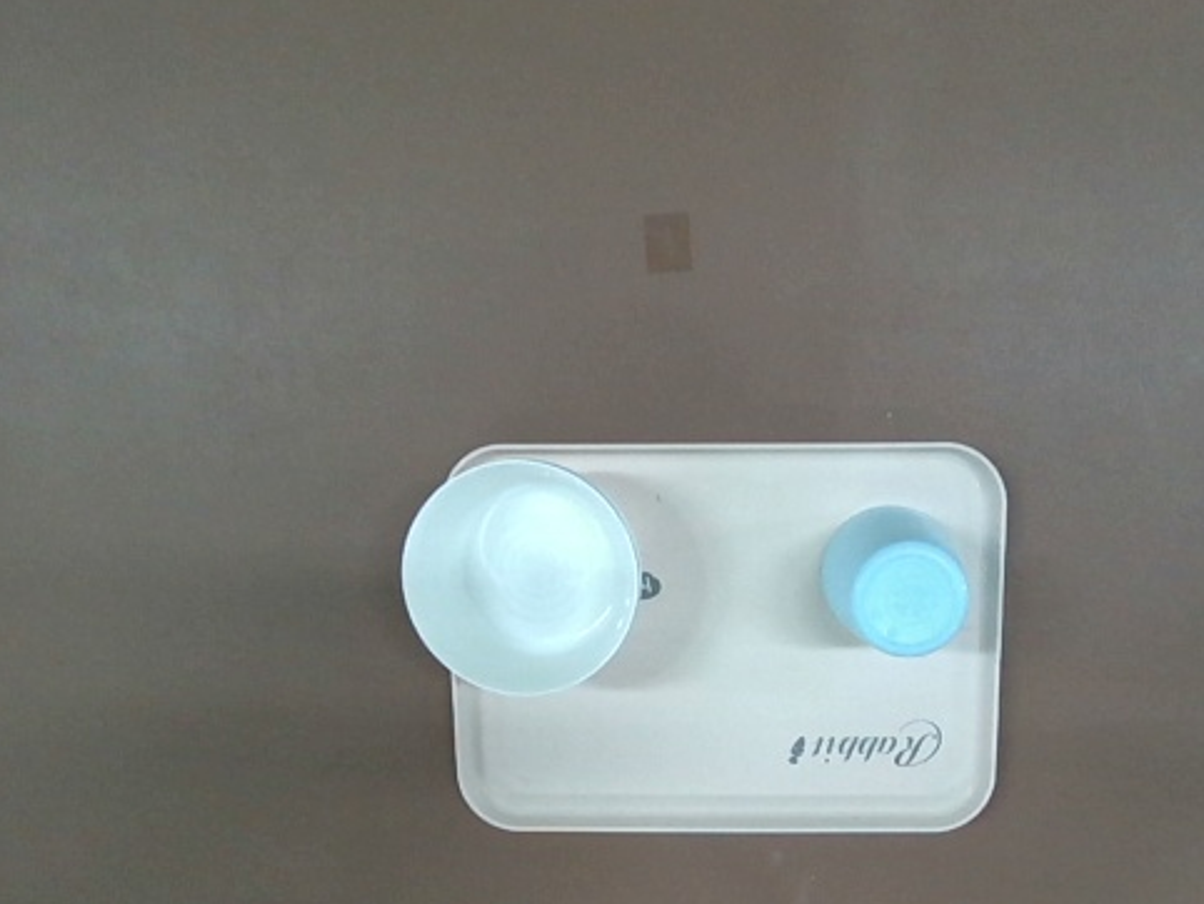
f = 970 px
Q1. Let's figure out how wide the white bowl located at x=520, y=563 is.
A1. 11.8 centimeters

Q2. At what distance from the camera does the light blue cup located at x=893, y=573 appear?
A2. 45.2 centimeters

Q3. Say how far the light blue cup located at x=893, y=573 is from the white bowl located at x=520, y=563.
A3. 20.3 centimeters

